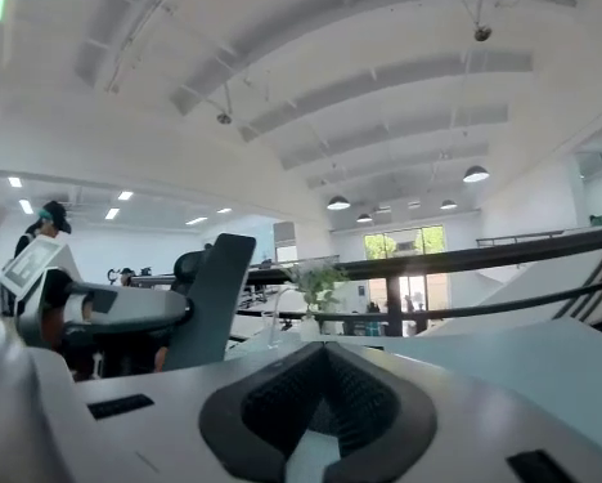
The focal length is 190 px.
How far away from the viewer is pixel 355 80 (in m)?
2.458

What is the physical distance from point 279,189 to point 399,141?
313.2cm

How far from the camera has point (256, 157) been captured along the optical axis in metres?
4.282

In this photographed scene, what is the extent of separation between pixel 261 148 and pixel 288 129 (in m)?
0.944

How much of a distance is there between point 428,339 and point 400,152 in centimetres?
479.2

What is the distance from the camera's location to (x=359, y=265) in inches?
28.33

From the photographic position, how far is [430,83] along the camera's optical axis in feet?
7.116

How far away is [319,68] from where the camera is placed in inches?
89.19

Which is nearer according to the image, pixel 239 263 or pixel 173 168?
pixel 239 263

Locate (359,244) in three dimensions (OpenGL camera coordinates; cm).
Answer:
(190.4, -8.1, -612.3)

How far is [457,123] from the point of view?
282.4cm

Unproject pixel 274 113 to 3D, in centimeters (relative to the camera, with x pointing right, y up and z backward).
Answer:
(-53.7, 233.6, -324.7)

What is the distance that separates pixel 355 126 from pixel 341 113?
0.518 m

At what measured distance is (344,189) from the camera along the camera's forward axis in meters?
5.810

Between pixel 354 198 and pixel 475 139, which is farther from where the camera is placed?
pixel 354 198

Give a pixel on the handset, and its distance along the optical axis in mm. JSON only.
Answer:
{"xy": [212, 298], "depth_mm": 167}

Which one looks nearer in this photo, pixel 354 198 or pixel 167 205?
pixel 167 205

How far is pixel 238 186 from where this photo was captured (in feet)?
13.321
